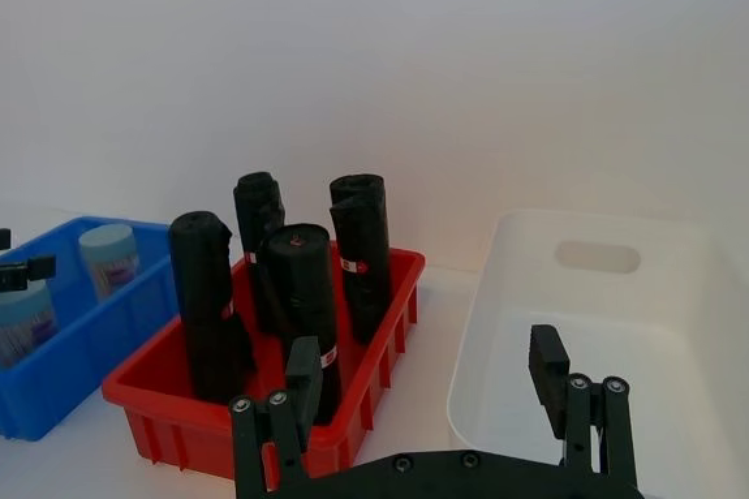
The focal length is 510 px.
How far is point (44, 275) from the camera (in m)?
0.401
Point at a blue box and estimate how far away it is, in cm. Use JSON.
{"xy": [48, 382], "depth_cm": 38.6}
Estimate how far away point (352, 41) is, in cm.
54.4
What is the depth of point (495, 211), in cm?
57.2
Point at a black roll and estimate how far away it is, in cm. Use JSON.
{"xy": [358, 198], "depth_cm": 42.4}
